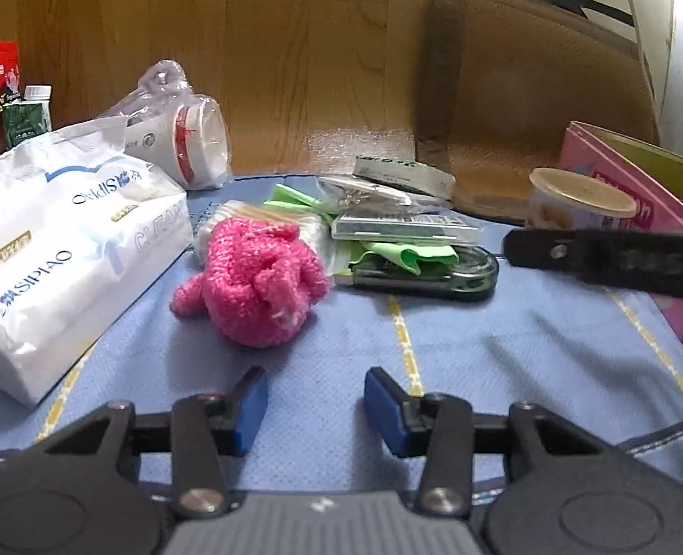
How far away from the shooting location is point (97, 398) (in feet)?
0.477

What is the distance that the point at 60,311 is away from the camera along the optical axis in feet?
0.481

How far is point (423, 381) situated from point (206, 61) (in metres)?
0.398

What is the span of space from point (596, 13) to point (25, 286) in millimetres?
668

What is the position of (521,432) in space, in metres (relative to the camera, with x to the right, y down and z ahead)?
(0.040, 0.034, 0.079)

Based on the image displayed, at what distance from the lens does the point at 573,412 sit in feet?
0.508

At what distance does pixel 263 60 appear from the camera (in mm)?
397

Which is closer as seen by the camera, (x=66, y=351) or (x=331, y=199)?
(x=66, y=351)

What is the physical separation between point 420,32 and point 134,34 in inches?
12.63

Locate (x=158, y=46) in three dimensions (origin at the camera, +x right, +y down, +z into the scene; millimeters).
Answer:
(-197, -256, 365)

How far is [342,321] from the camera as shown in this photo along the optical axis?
20.3cm

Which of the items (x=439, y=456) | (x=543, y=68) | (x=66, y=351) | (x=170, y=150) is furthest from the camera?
(x=543, y=68)

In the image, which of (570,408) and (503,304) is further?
(503,304)

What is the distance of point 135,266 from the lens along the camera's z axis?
0.198m

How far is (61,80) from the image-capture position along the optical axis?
356 millimetres

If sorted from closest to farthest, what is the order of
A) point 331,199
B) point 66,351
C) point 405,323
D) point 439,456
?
point 439,456
point 66,351
point 405,323
point 331,199

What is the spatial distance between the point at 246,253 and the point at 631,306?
0.240 m

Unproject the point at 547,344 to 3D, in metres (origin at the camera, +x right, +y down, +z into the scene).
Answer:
(0.108, 0.034, 0.193)

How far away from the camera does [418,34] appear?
0.403 metres

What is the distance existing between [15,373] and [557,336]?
259mm

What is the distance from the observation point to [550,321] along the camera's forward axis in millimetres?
209

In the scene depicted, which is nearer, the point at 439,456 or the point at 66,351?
the point at 439,456

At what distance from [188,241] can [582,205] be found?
257mm
